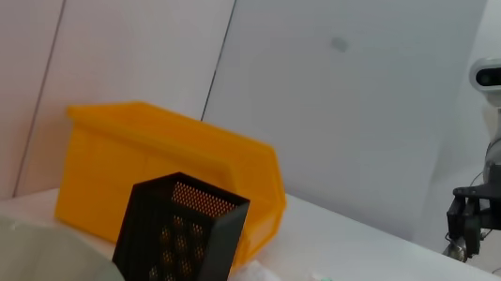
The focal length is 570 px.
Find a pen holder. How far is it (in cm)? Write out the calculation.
Position in the image: (182, 227)
Opposite edges: (121, 229), (231, 260)
Span in pixels = √((231 - 121)² + (260 - 229)²) = 114 px
Physical span ≈ 9.2 cm
Depth = focal length · physical span / span in pixels = 570 · 9.2 / 114 = 46.0 cm
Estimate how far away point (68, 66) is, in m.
0.636
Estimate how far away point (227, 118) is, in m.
0.991
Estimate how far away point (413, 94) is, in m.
0.905
